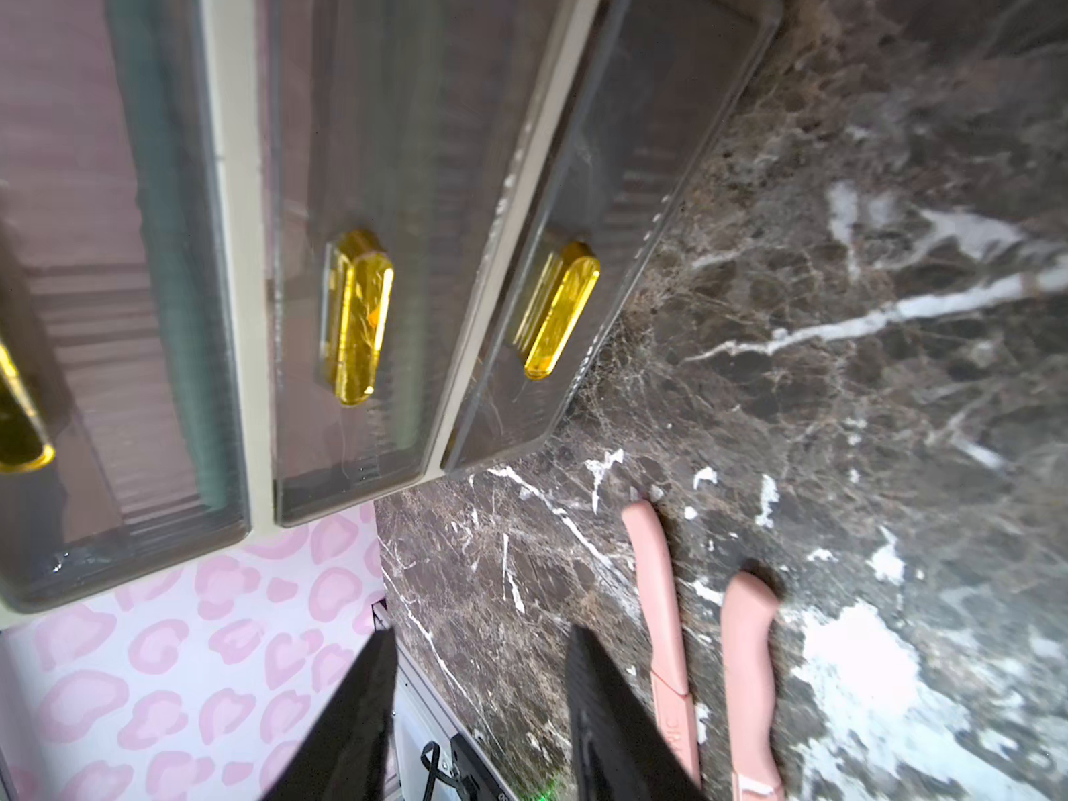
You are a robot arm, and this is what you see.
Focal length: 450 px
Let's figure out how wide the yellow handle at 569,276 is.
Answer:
I'd say 1.8 centimeters.
